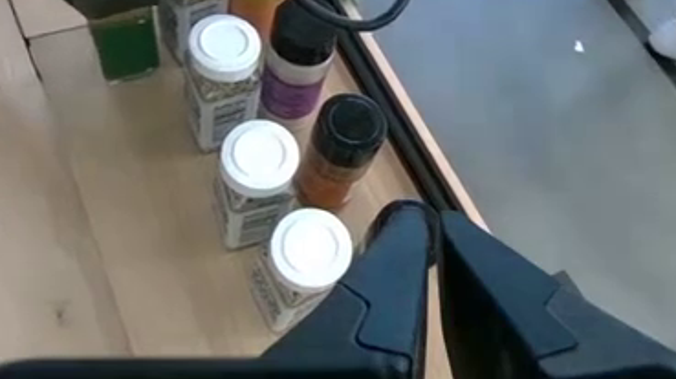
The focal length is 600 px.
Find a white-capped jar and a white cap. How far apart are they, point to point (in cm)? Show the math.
White-capped jar: at (259, 154), depth ~ 33.8 cm
White cap: at (312, 246), depth ~ 31.9 cm
Gap across the image ~ 5.8 cm
Depth gap = 33.8 - 31.9 = 1.9 cm
Distance = sqrt(gap across the image**2 + depth gap**2) = sqrt(5.8**2 + 1.9**2) = 6.1 cm
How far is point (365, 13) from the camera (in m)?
1.691
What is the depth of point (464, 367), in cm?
8.4
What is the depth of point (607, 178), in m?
1.601
